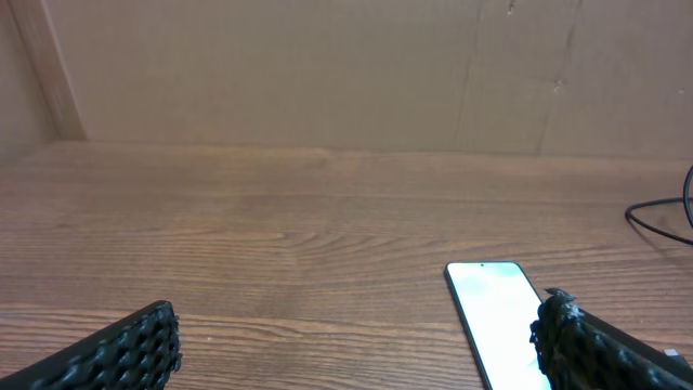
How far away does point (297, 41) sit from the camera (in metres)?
0.55

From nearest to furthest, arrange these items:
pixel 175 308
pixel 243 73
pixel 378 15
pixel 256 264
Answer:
pixel 175 308
pixel 256 264
pixel 378 15
pixel 243 73

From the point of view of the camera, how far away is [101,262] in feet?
1.18

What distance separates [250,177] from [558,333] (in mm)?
484

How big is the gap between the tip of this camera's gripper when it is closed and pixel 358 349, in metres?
0.20

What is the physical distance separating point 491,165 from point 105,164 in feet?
2.04

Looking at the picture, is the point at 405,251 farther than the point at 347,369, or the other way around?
the point at 405,251

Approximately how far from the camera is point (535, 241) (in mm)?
398

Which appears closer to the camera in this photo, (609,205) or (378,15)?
(609,205)

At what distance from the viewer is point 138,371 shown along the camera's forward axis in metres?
0.08

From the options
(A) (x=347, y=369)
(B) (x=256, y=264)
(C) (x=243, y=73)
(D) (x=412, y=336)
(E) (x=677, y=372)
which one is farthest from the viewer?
(C) (x=243, y=73)

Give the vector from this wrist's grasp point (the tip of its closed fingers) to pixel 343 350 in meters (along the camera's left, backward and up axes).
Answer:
(0.002, -0.181, -0.088)

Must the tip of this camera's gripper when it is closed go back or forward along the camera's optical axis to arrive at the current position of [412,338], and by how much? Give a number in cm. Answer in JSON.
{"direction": "forward", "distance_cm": 19.2}

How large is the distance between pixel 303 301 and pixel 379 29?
0.42 meters

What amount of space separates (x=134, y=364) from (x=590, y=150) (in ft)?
2.38

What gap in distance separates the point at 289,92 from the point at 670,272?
546 millimetres

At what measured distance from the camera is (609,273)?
354mm

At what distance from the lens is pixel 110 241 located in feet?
1.28

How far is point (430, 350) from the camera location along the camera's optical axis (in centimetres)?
27.7

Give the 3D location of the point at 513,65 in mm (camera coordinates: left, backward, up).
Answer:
(-262, -550, 205)

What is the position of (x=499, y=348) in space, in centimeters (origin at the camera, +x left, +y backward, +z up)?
(-11.9, -27.3, -11.9)

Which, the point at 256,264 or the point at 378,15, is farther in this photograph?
the point at 378,15

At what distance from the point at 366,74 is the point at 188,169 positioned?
0.32 meters

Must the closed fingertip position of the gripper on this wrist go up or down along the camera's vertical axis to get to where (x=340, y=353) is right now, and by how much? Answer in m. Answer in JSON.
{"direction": "down", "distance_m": 0.089}

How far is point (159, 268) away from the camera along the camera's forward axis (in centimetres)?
35.5

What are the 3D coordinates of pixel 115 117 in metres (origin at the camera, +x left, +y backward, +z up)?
(0.412, -0.619, 0.139)

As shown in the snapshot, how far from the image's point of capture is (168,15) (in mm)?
535
